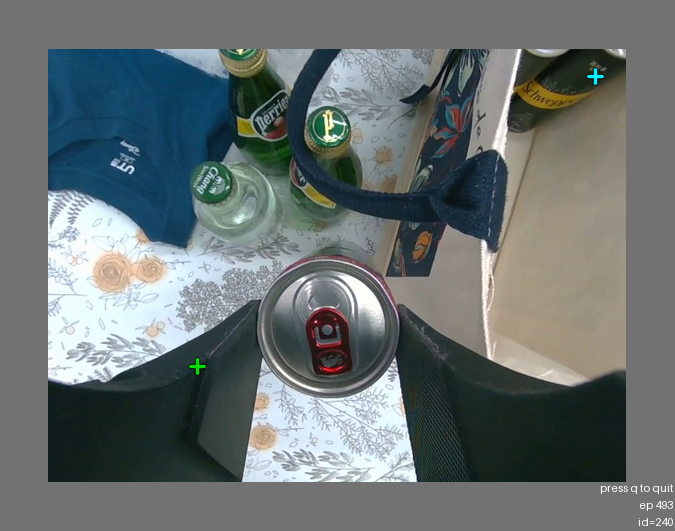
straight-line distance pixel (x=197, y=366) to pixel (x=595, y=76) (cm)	35
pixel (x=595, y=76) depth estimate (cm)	27
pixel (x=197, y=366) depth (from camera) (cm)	8
